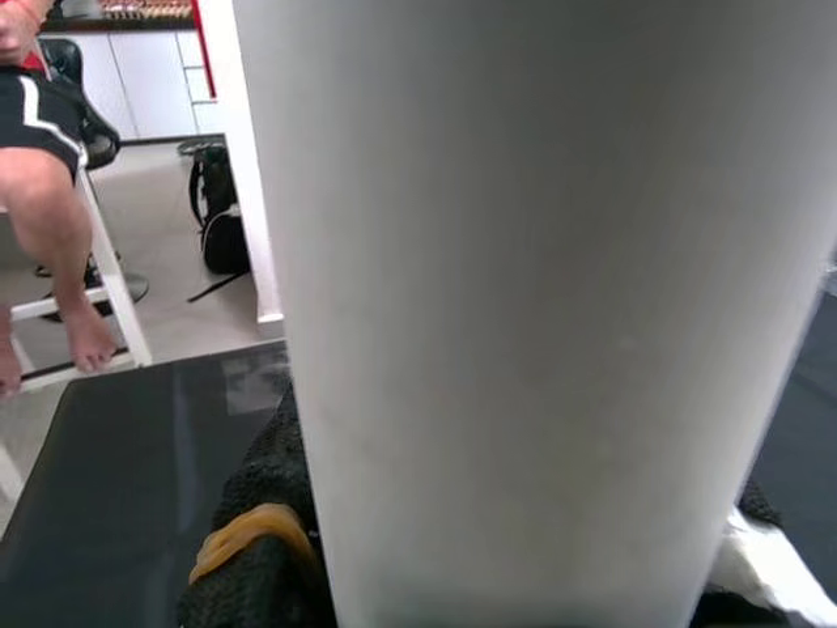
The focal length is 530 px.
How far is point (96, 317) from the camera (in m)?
1.052
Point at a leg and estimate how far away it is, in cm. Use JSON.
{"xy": [50, 223], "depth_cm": 89.2}
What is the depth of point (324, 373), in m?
0.060
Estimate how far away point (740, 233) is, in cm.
4.9
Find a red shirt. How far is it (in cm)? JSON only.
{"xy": [35, 66], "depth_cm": 96.9}
